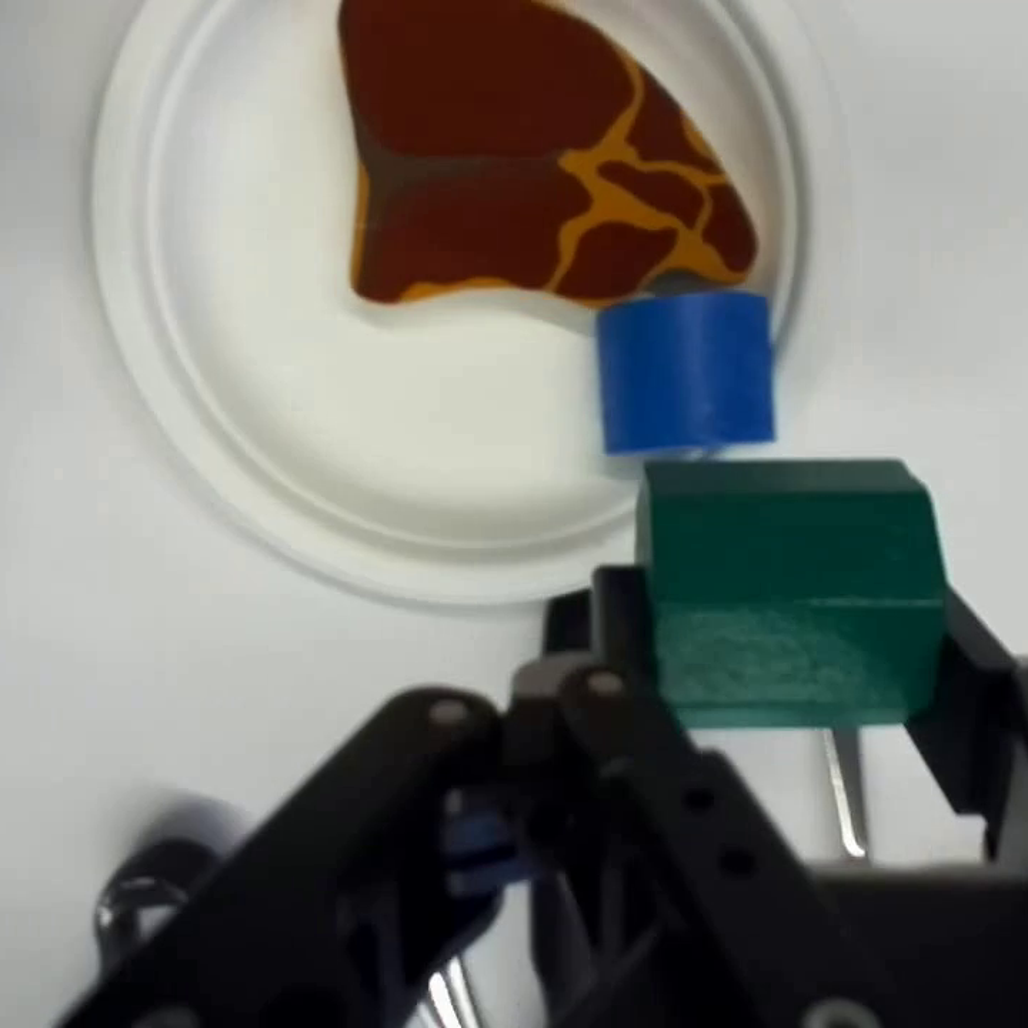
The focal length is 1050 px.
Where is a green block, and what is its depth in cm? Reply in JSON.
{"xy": [784, 544], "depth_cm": 14.7}
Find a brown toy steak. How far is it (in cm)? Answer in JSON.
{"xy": [543, 176], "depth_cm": 20.7}
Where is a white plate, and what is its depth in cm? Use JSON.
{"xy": [384, 426], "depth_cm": 22.8}
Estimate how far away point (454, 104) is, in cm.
20.4
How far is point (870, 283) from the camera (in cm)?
22.8
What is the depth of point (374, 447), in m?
0.229
